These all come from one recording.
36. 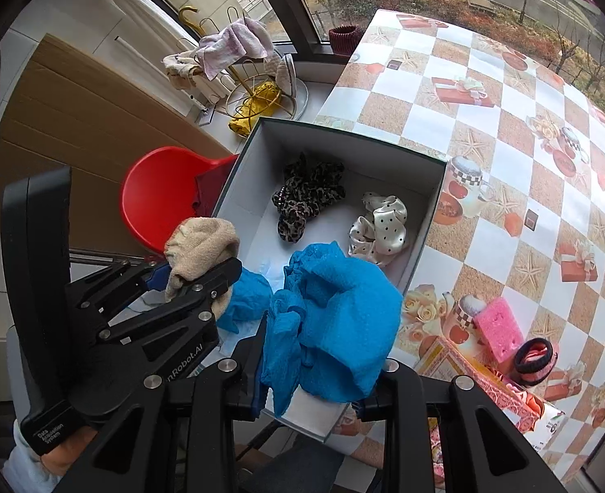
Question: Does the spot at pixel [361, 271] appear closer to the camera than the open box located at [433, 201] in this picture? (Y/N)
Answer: Y

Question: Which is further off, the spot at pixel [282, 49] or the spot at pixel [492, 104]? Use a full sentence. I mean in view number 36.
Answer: When the spot at pixel [282, 49] and the spot at pixel [492, 104] are compared by camera distance, the farther is the spot at pixel [282, 49].

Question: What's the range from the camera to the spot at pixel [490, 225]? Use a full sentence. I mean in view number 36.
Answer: The camera depth at the spot at pixel [490, 225] is 0.245 m.

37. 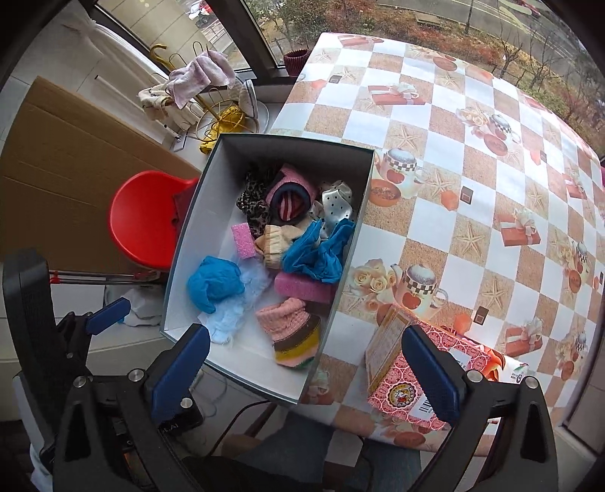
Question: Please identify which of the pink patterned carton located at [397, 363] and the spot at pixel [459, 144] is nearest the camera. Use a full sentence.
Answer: Between the pink patterned carton located at [397, 363] and the spot at pixel [459, 144], the one more in the foreground is the pink patterned carton located at [397, 363].

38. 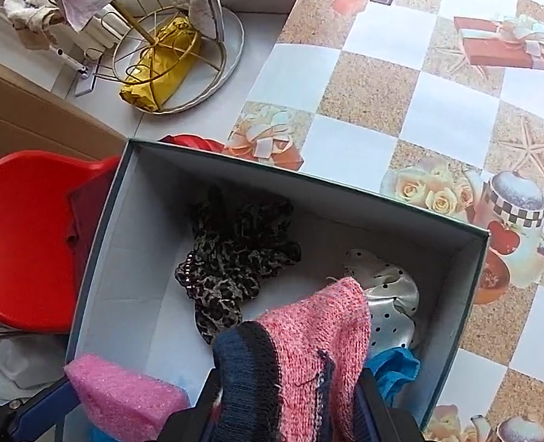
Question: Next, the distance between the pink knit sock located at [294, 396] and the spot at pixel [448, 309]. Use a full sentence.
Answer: The distance of the pink knit sock located at [294, 396] from the spot at pixel [448, 309] is about 0.134 m.

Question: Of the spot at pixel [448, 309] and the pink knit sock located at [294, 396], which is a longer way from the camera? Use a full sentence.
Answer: Of the spot at pixel [448, 309] and the pink knit sock located at [294, 396], the camera is farther from the spot at pixel [448, 309].

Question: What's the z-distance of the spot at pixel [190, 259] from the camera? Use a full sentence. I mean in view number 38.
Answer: Looking through the camera, the spot at pixel [190, 259] is about 0.262 m away.

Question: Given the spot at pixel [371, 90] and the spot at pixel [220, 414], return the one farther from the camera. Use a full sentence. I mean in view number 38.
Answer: Between the spot at pixel [371, 90] and the spot at pixel [220, 414], the object deeper in the scene is the spot at pixel [371, 90].

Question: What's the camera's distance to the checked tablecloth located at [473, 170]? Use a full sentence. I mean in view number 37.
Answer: From where the picture was taken, the checked tablecloth located at [473, 170] is about 0.274 m away.

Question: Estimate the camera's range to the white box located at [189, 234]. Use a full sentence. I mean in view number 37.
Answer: The white box located at [189, 234] sits 0.276 m from the camera.

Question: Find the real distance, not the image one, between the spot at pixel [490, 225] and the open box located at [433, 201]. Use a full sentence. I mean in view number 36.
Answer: Between the spot at pixel [490, 225] and the open box located at [433, 201], the distance is 0.123 m.

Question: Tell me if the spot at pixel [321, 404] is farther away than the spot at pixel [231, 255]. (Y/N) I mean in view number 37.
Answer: N

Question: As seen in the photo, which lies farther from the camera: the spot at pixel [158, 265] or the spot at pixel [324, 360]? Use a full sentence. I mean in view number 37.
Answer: Out of the spot at pixel [158, 265] and the spot at pixel [324, 360], the one further from the camera is the spot at pixel [158, 265].

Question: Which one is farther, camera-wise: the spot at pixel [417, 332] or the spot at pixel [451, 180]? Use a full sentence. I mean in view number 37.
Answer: Seen from the camera, of the spot at pixel [417, 332] and the spot at pixel [451, 180] the further one is the spot at pixel [451, 180].

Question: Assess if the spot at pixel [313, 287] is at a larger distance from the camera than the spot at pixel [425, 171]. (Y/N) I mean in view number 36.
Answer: N

